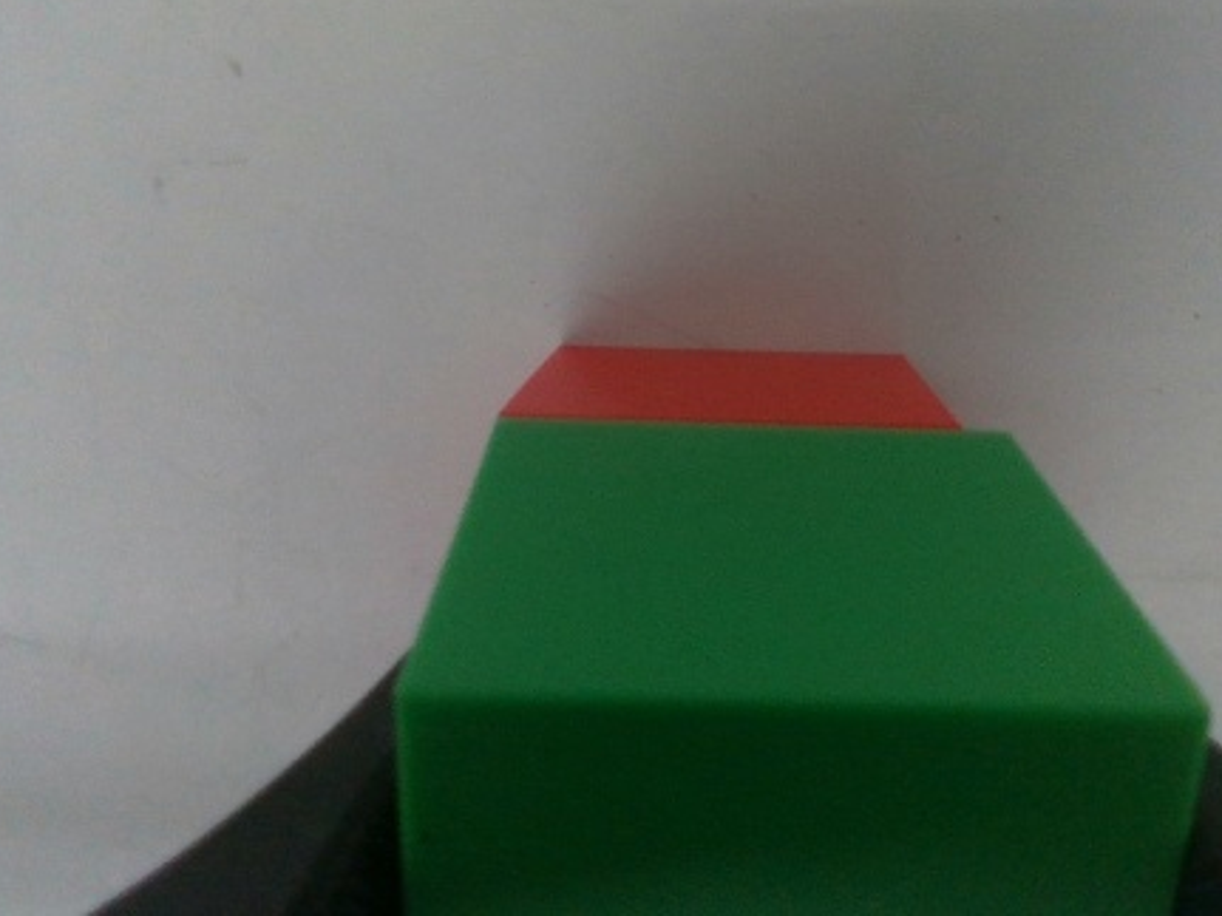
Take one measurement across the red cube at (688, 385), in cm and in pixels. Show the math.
True size ≈ 5.1 cm
Opposite edges: (529, 381), (935, 392)
Apparent size = √((935 − 529)² + (392 − 381)²) = 406 px
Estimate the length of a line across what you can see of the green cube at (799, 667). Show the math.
True size ≈ 5.7 cm
Opposite edges: (406, 667), (1180, 667)
Apparent size = 1180 − 406 = 774 px
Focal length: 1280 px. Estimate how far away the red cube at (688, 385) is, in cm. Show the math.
Depth = focal length × true size ÷ apparent size = 1280 × 5.1 ÷ 406 = 16.1 cm
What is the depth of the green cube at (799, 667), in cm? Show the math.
Depth = focal length × true size ÷ apparent size = 1280 × 5.7 ÷ 774 = 9.4 cm
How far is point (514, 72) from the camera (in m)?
0.17
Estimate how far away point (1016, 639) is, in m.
0.10
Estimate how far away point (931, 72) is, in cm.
16.3
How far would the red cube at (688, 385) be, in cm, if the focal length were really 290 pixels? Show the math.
Depth = focal length × true size ÷ apparent size = 290 × 5.1 ÷ 406 = 3.6 cm
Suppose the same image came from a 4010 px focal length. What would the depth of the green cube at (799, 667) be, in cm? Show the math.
Depth = focal length × true size ÷ apparent size = 4010 × 5.7 ÷ 774 = 29.5 cm
